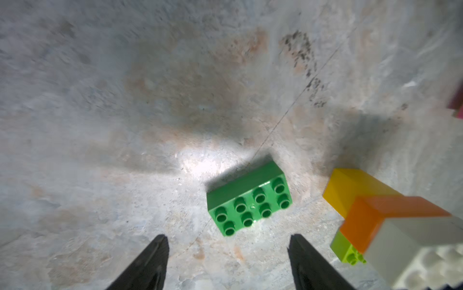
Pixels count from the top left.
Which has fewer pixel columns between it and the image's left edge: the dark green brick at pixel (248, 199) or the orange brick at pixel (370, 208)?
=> the dark green brick
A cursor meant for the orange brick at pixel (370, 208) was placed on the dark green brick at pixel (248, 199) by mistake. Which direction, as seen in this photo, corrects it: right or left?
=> right
